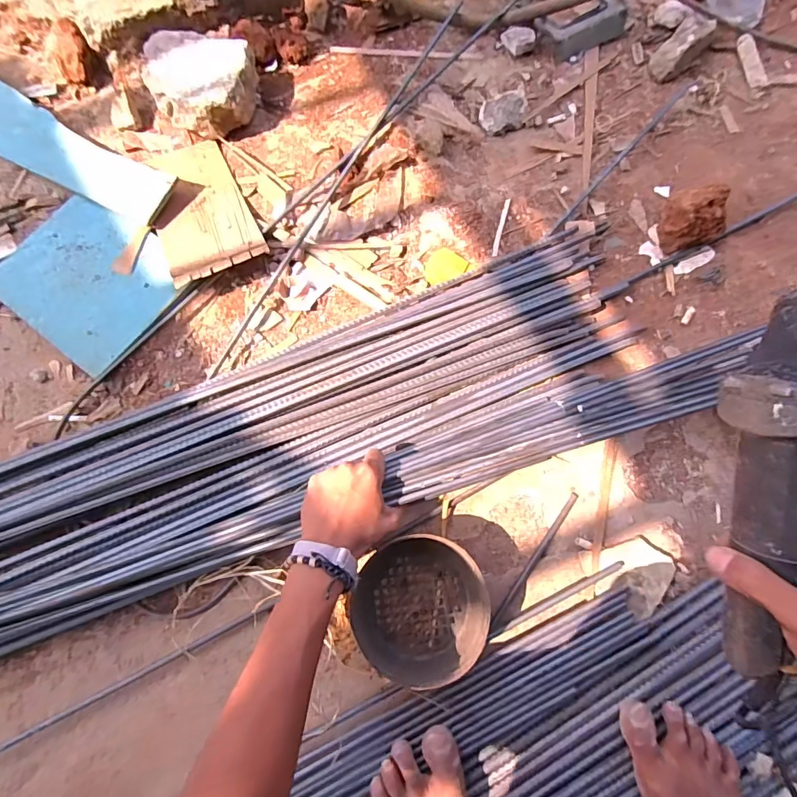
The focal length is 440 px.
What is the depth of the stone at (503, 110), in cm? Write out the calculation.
Edge pixels: (478, 123), (527, 102)
Physical size ≈ 8.0 cm
Size in the image = √((527 − 478)² + (123 − 102)²) = 53 px
Distance = focal length × physical size / size in the image = 440 × 8.0 / 53 = 66.4 cm
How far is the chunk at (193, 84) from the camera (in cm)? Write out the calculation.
Edge pixels: (141, 76), (258, 76)
Physical size ≈ 17.4 cm
Size in the image = 258 − 141 = 117 px
Distance = focal length × physical size / size in the image = 440 × 17.4 / 117 = 65.4 cm
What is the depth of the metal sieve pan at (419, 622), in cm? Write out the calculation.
Edge pixels: (419, 533), (419, 690)
Physical size ≈ 17.0 cm
Size in the image = 690 − 533 = 157 px
Distance = focal length × physical size / size in the image = 440 × 17.0 / 157 = 47.6 cm
